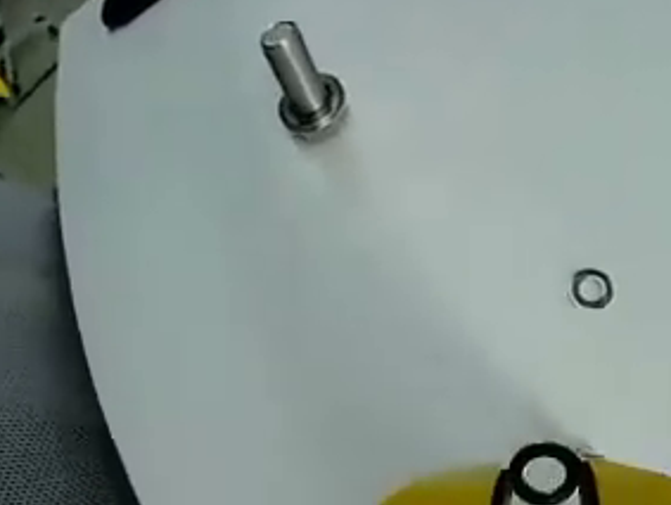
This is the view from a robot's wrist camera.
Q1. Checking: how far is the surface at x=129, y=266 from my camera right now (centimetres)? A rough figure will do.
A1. 29 centimetres

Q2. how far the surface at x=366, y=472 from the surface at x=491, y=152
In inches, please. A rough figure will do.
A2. 6 inches

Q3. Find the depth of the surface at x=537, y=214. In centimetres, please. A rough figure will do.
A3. 22 centimetres

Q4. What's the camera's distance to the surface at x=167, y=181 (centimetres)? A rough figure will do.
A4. 30 centimetres

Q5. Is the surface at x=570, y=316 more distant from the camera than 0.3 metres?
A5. nope

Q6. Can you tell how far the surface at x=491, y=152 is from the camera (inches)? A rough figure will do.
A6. 9 inches

